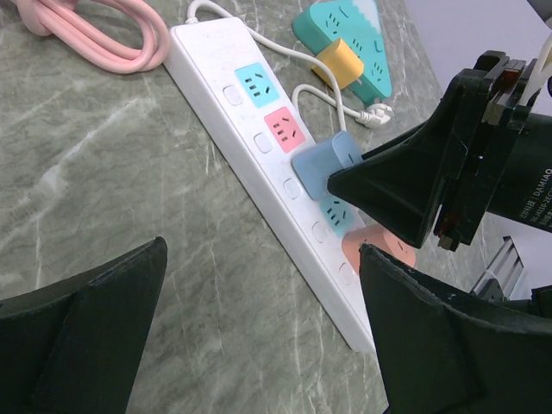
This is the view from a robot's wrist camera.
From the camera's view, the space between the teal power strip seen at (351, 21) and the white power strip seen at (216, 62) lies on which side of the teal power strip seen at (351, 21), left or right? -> Left
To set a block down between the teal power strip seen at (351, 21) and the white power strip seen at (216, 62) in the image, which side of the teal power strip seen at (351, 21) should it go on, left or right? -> Left
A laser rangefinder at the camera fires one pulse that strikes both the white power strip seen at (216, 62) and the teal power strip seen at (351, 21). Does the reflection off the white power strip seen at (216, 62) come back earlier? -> Yes
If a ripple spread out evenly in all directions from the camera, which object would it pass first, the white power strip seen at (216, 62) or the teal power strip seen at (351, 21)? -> The white power strip
